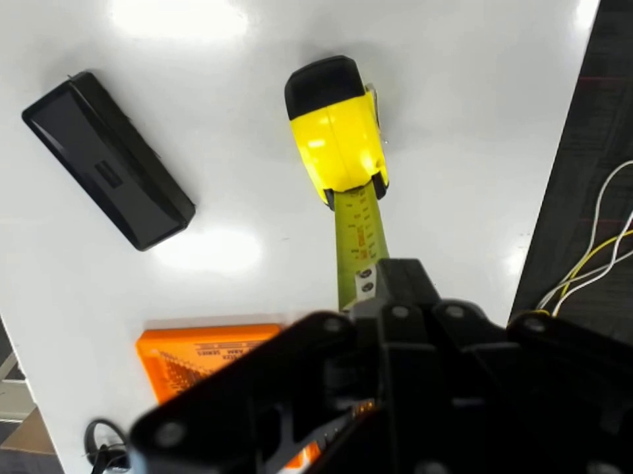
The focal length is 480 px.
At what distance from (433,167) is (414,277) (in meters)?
0.212

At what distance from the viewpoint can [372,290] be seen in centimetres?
17.7

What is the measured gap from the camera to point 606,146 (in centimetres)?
137.6

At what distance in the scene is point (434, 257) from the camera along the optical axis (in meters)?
0.387

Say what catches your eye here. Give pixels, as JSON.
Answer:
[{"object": "hook", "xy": [366, 280]}]

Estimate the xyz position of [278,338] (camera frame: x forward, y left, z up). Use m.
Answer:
(0.116, 0.009, -0.024)

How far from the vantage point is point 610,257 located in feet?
5.121

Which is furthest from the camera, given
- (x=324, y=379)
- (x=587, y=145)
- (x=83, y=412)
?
(x=587, y=145)

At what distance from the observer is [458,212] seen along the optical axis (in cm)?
36.7

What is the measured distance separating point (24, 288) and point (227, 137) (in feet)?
0.763

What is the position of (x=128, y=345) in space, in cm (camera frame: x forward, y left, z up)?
(44.5, 17.4, -10.0)

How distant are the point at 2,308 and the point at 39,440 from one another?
0.936 meters

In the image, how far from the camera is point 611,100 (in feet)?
4.302

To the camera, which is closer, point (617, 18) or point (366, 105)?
point (366, 105)

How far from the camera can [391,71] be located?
1.030ft

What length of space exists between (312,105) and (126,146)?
0.139 meters

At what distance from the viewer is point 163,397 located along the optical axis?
45.5cm

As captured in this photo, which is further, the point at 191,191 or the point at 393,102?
the point at 191,191
